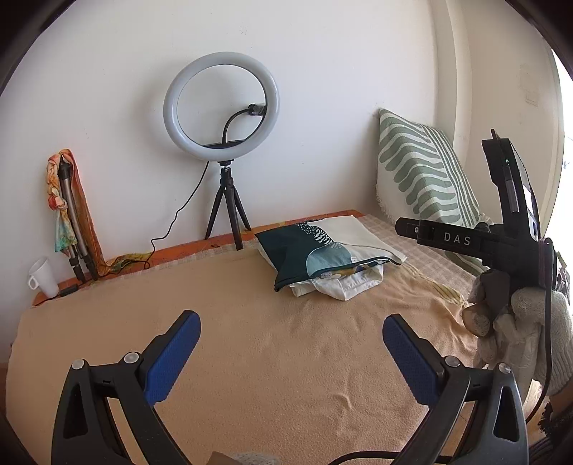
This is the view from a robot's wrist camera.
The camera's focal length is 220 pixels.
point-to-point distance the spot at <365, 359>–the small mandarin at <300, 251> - Not found.
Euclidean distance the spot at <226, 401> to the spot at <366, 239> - 16.2 inches.
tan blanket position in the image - <271, 357>
